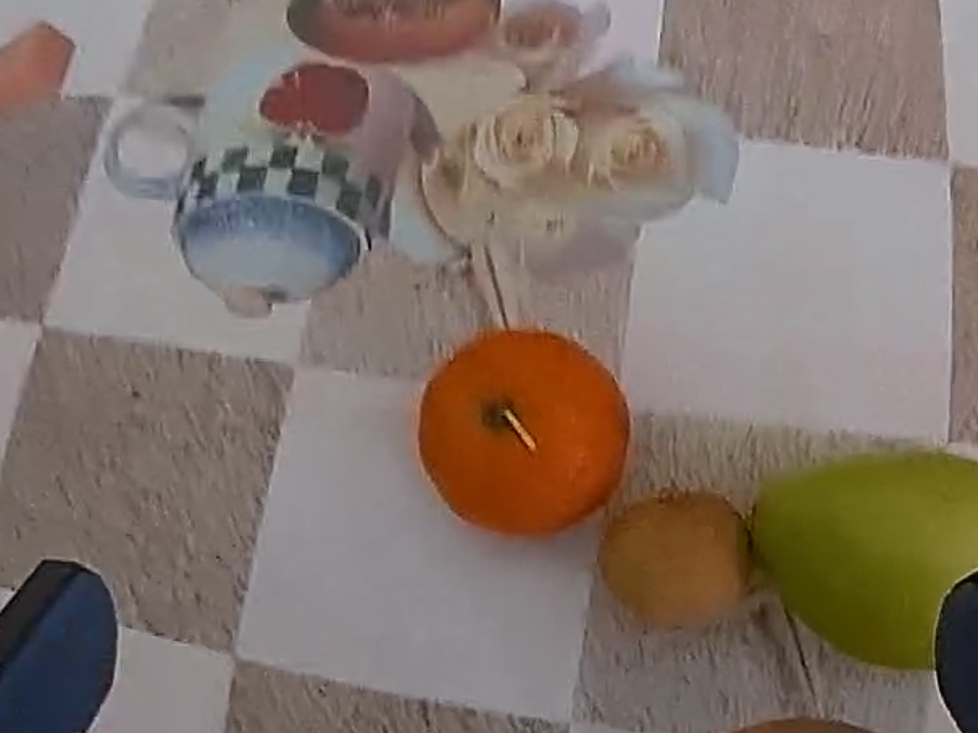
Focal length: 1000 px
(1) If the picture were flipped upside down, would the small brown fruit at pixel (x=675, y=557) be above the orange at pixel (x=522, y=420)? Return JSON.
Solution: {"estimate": "yes"}
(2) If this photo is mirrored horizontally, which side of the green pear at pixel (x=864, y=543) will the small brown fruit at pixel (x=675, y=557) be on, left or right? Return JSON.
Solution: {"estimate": "right"}
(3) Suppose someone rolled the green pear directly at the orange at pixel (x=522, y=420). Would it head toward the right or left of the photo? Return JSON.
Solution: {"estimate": "left"}
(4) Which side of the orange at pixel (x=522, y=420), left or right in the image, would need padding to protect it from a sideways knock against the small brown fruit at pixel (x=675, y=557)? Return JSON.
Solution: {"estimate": "right"}
